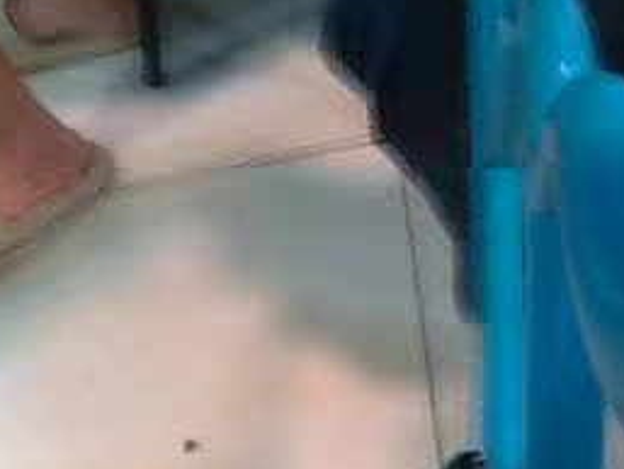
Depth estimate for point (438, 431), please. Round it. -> 76 cm
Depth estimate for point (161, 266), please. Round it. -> 90 cm
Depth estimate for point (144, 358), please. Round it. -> 85 cm
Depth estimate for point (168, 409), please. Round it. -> 82 cm
